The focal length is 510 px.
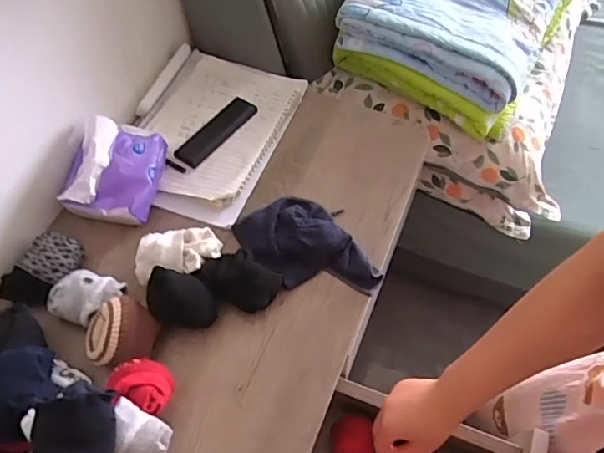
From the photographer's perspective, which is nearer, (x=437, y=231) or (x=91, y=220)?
(x=91, y=220)

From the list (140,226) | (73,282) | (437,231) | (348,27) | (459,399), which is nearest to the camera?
(459,399)

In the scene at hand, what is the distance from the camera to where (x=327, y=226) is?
650 millimetres

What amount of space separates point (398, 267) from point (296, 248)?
634 millimetres

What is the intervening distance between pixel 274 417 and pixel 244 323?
0.381ft

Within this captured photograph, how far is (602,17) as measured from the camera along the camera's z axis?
3.688 ft

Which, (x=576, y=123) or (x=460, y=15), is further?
(x=576, y=123)

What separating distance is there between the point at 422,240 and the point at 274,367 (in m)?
0.541

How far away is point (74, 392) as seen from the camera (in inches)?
18.71

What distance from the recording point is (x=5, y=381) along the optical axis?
20.34 inches

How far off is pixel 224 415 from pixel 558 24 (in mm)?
913

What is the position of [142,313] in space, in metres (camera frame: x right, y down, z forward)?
(-0.178, 0.097, 0.595)

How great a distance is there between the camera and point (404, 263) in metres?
1.215

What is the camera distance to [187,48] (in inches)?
31.54

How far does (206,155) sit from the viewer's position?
2.406 ft

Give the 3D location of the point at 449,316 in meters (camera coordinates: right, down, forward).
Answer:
(0.372, 0.227, 1.255)

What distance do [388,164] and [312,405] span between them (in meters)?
0.352

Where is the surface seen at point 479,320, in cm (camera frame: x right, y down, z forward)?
(44.7, 23.6, 124.1)

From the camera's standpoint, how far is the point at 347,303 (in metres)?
0.631

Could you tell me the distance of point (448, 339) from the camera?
1272 millimetres

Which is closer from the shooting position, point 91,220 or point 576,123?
point 91,220

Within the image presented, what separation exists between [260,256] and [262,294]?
55 mm

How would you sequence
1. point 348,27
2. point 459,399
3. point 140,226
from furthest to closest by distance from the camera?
point 348,27 → point 140,226 → point 459,399
